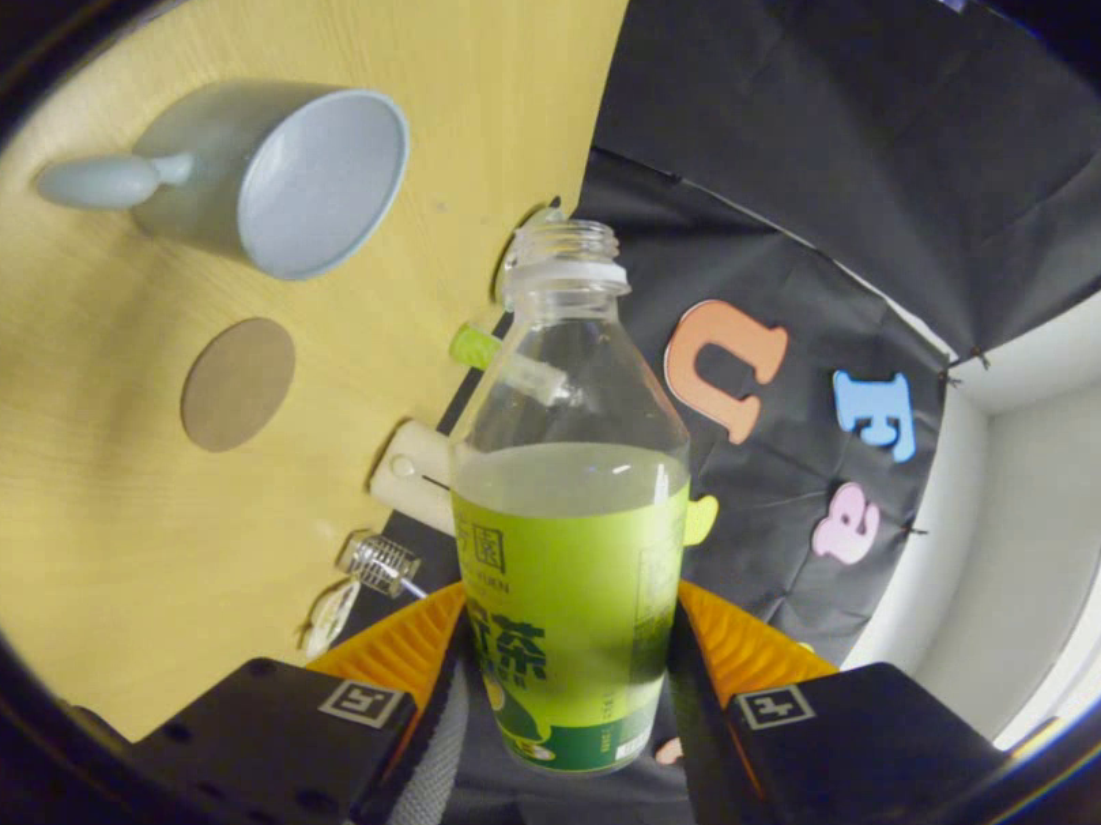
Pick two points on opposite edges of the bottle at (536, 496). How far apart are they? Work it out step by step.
Actual span ≈ 5.3 cm
Opposite edges: (454, 494), (685, 500)
Apparent span = √((685 - 454)² + (500 - 494)²) = 231 px
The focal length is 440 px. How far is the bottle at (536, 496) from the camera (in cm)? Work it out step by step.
Distance = focal length × actual span / apparent span = 440 × 5.3 / 231 = 10.1 cm
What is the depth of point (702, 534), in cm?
90.5
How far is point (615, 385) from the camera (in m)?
0.10
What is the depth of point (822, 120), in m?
0.66
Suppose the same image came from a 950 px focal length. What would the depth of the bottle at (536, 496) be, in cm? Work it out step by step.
Distance = focal length × actual span / apparent span = 950 × 5.3 / 231 = 21.8 cm
